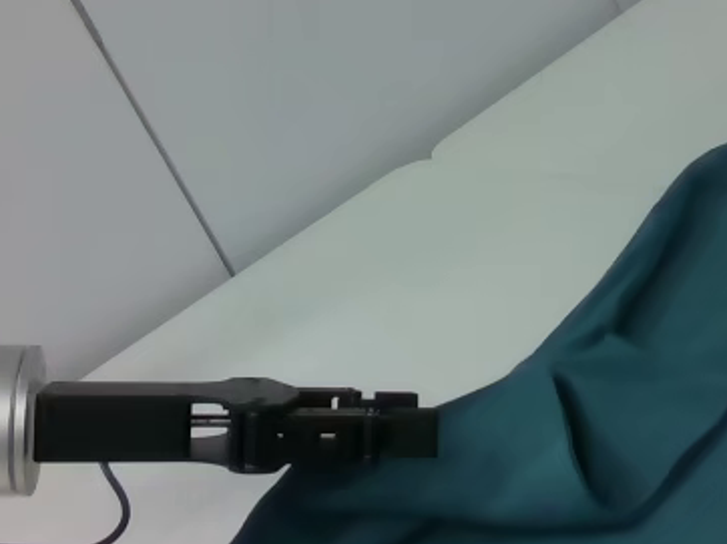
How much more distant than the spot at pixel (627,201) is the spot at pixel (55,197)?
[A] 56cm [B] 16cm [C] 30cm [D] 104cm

[B] 16cm

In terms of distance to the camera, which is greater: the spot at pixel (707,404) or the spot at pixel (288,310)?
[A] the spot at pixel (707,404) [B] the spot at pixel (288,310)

[B] the spot at pixel (288,310)

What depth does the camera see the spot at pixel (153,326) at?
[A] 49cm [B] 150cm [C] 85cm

[C] 85cm

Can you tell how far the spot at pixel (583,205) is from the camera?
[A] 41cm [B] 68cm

[B] 68cm

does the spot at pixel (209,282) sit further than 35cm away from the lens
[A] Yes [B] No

[A] Yes

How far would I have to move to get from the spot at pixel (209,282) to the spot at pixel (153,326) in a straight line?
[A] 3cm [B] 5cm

[B] 5cm

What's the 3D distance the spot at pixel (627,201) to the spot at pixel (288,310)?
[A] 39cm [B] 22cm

[B] 22cm

